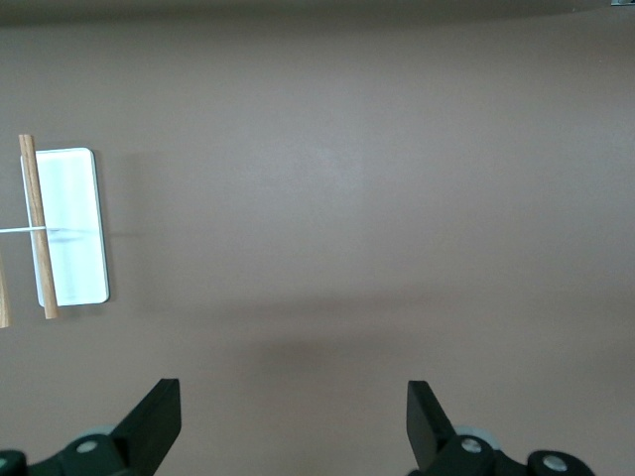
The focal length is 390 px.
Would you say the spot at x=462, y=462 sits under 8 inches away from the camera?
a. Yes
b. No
a. Yes
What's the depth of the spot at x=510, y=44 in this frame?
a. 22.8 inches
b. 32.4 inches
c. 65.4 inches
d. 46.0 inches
a. 22.8 inches
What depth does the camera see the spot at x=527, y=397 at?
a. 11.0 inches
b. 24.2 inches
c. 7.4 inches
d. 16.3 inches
b. 24.2 inches
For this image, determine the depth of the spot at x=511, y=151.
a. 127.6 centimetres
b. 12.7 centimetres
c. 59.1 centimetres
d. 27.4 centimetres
c. 59.1 centimetres
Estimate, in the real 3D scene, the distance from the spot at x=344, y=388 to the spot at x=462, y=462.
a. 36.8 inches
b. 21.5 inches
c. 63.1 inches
b. 21.5 inches
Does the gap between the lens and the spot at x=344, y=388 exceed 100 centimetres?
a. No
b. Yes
a. No
